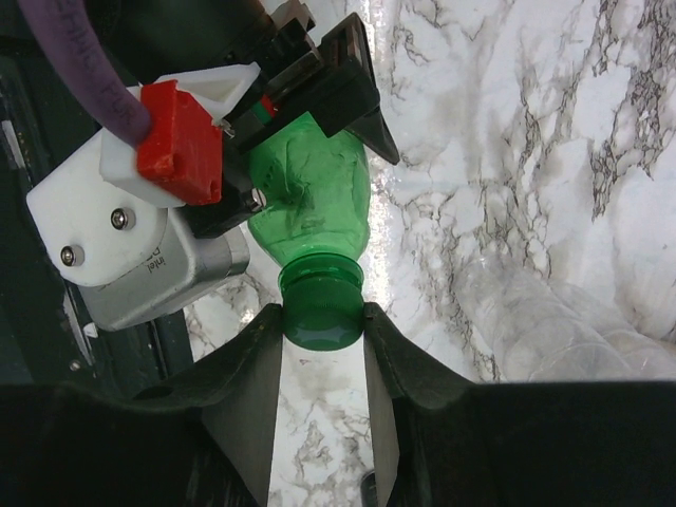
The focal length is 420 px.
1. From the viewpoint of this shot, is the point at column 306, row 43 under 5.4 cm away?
no
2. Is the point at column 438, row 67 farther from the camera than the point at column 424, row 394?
yes
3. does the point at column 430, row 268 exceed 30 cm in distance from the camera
yes
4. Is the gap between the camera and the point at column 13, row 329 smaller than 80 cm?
yes
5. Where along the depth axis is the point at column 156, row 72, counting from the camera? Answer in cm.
15 cm
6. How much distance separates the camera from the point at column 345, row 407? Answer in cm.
44 cm
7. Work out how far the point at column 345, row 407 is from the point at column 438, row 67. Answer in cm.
34 cm
